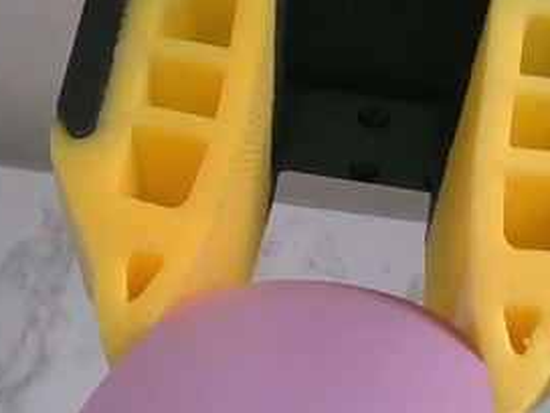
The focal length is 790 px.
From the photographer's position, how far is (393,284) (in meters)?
0.645

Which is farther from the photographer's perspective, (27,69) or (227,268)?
(27,69)

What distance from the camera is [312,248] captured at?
683 millimetres

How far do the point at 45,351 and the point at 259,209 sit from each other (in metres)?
0.501

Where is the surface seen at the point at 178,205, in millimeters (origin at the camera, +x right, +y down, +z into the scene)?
(-13, 0, 111)

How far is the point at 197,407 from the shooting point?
7.3 centimetres

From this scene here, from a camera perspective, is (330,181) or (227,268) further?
(330,181)

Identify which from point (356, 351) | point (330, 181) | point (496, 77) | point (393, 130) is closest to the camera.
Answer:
point (356, 351)

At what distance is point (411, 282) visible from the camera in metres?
0.647

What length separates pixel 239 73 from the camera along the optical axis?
10.7 centimetres

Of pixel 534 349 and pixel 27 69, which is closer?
pixel 534 349

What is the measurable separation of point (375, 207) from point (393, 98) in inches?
23.03

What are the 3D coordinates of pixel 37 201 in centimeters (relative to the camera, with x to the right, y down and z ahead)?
(-21.8, -0.4, 73.1)

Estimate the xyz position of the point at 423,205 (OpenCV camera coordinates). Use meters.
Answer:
(0.140, 0.000, 0.739)

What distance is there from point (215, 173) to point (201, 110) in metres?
0.014

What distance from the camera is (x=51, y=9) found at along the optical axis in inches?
29.38

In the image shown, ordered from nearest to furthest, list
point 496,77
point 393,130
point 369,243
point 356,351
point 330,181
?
point 356,351 < point 496,77 < point 393,130 < point 369,243 < point 330,181

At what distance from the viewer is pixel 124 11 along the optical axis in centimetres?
11.1

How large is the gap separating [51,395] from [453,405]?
0.517 m

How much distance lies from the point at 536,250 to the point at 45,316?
0.555 metres

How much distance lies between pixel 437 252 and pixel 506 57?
32 millimetres

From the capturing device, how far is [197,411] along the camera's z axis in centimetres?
7.2

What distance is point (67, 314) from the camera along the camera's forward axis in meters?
0.613
